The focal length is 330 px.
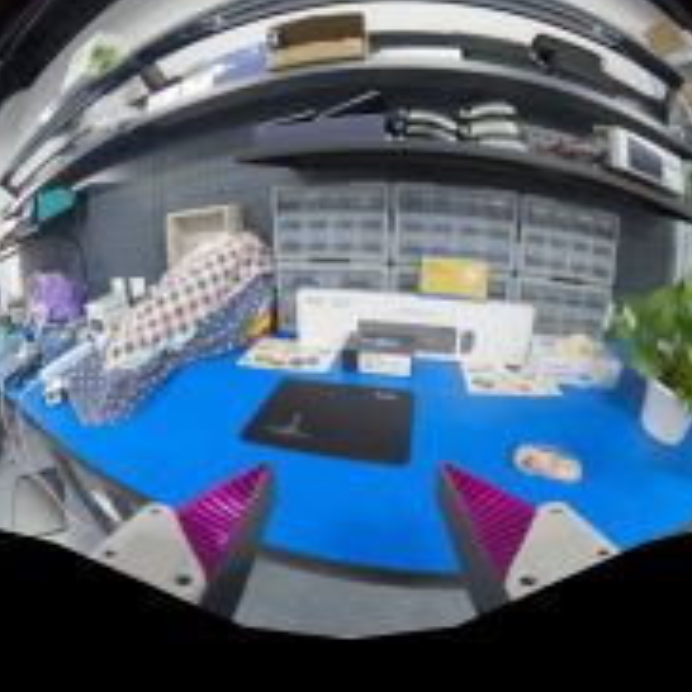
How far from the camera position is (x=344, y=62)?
21.14 inches

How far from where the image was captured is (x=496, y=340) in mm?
687

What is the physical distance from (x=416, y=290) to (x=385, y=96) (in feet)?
1.788

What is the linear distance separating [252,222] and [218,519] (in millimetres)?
984

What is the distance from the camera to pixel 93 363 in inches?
24.13

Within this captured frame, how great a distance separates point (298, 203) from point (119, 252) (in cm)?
94.8

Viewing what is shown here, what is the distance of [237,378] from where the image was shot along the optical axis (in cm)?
67.6

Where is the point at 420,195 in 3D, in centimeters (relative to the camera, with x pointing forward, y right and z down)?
(66.1, 16.1, -32.7)

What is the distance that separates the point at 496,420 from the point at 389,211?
49.1 cm

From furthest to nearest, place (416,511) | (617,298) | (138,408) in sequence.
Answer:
(617,298)
(138,408)
(416,511)

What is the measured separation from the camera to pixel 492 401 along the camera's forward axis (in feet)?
1.894

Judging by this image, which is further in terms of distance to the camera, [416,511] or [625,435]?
[625,435]

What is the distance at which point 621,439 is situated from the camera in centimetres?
41.5

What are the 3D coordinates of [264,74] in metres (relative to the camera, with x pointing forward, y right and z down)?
(0.578, -0.201, -0.653)

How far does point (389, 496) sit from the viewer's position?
0.385m

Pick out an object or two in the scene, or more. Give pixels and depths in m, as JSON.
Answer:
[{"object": "patterned bag", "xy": [173, 309], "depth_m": 0.676}, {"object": "grey strip", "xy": [351, 591], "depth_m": 0.940}]

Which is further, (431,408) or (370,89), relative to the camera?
(370,89)

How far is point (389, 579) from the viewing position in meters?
0.290
